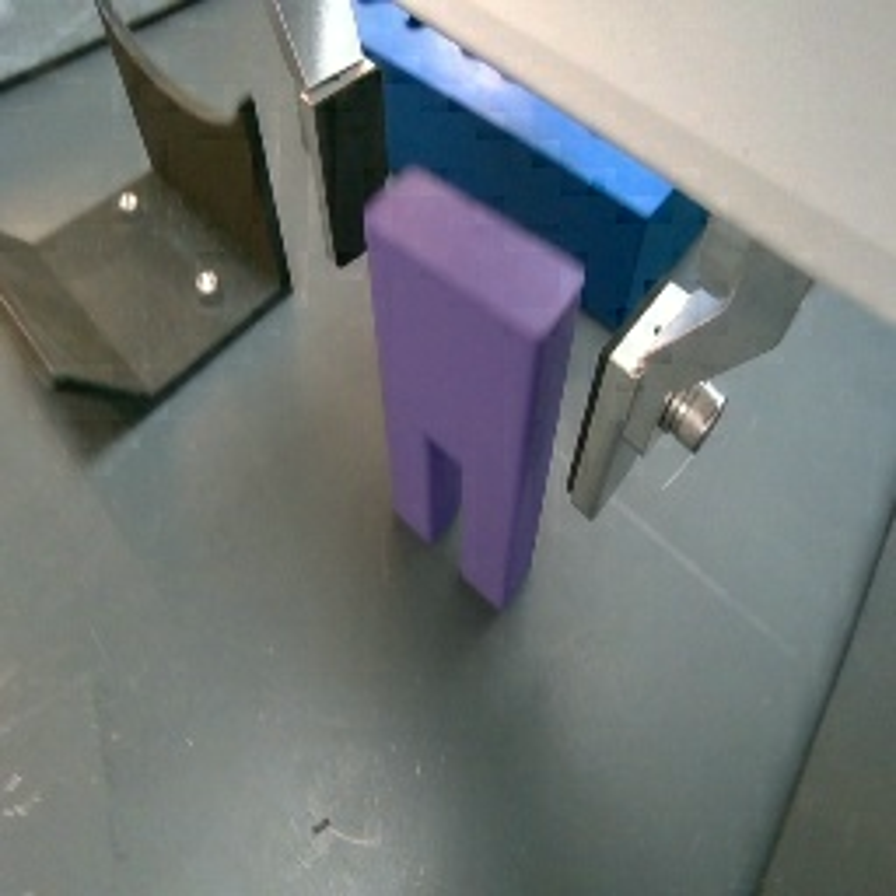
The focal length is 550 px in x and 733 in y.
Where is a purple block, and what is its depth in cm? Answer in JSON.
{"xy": [474, 313], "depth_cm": 12.3}
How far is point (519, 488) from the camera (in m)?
0.149
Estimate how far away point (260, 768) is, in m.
0.169
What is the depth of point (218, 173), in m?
0.250
